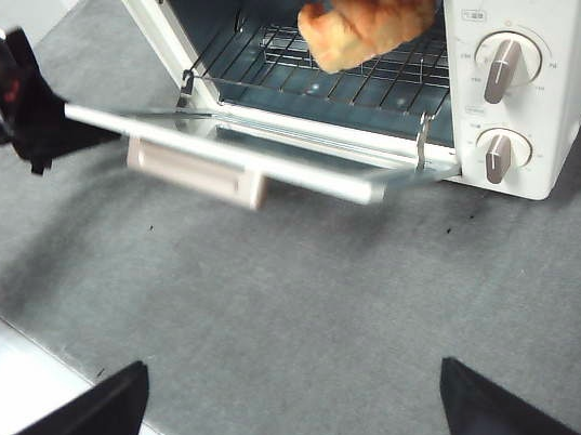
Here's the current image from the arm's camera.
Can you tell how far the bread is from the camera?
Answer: 31.3 centimeters.
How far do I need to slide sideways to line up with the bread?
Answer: Right: 4.6 centimeters.
